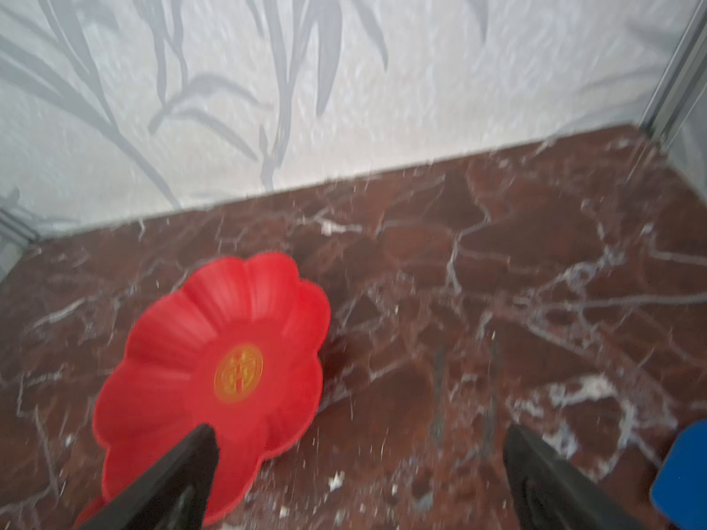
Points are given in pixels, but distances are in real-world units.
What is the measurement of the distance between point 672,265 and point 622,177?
124 mm

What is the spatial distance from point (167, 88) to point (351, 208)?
0.313 metres

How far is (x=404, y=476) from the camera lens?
0.827 ft

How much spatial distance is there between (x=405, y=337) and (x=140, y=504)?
276 millimetres

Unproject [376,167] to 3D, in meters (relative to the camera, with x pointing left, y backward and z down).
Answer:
(-0.038, -0.494, -0.150)

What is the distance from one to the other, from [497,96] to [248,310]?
1.443 ft

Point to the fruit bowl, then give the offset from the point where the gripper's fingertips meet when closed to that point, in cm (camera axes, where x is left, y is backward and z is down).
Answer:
[163, 350], offset (22.5, -26.3, 4.4)

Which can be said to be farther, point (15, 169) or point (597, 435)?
point (15, 169)

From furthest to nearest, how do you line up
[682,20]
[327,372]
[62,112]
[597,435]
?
[62,112], [682,20], [327,372], [597,435]

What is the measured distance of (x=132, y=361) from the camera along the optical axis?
33.8cm

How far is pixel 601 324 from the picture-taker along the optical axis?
0.278 metres

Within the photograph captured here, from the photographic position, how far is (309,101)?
0.443 m

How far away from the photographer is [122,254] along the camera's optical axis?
0.536 meters

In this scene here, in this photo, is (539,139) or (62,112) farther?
(62,112)

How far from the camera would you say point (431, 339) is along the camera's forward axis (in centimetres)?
31.1

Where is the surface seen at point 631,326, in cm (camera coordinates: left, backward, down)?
(-25.7, -27.2, 5.3)

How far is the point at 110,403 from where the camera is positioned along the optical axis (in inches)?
12.29

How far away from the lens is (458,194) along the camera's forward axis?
0.415 m
